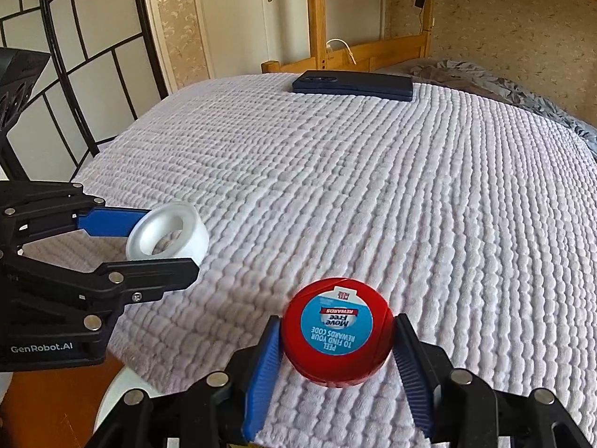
The breadth of the red lid at (336, 325) is about 4.3 cm.
The red lid at (336, 325) lies at roughly 11.3 cm from the camera.
